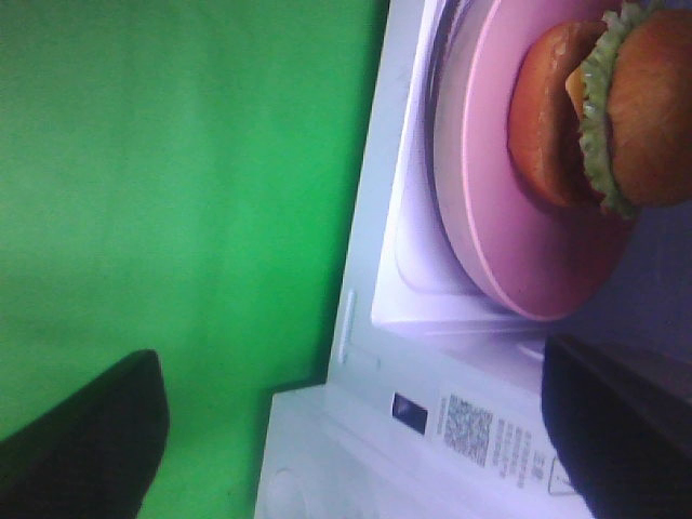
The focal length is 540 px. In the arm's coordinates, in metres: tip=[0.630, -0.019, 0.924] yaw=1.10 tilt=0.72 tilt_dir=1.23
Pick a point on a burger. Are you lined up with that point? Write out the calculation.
Burger: at (606, 108)
Spot straight below the gripper: (100, 237)
Offset right in the picture ~ 0.192 m
Offset up in the picture ~ 0.054 m
Picture right, in the arm's axes = (cos(yaw), sin(yaw)) = (cos(1.10), sin(1.10)) = (0.454, 0.891)
Picture up, in the arm's axes = (-sin(yaw), cos(yaw)) = (-0.891, 0.454)
Move = offset right * picture right + offset up * picture up = 0.192 * (0.454, 0.891) + 0.054 * (-0.891, 0.454) = (0.039, 0.196) m
Goal = tip + move = (0.630, -0.019) + (0.039, 0.196) = (0.669, 0.177) m
Length of the move = sqrt(0.039**2 + 0.196**2) = 0.200 m
Lined up (within 0.02 m)? 0.200 >= 0.02, so no
